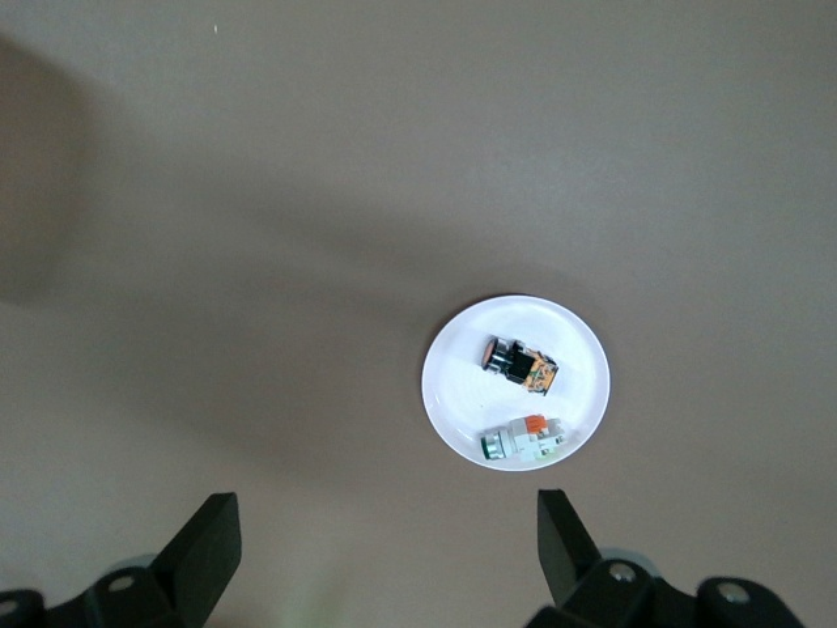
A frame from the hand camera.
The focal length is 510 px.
- Do you need to move left to be aligned with the white plate located at (x=458, y=393)? (Y/N)
- N
- The white plate located at (x=458, y=393) — how far ahead of the fingertips along the approach axis (inches)? Round it. Say it as you would aloud.
- Fourteen inches
